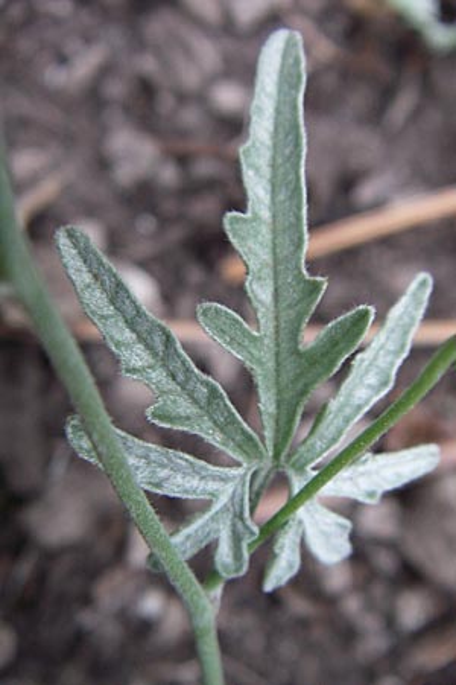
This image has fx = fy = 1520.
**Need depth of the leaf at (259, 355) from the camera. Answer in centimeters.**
It's roughly 12.9 cm from the lens.

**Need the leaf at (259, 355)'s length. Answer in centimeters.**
Roughly 4.7 cm.

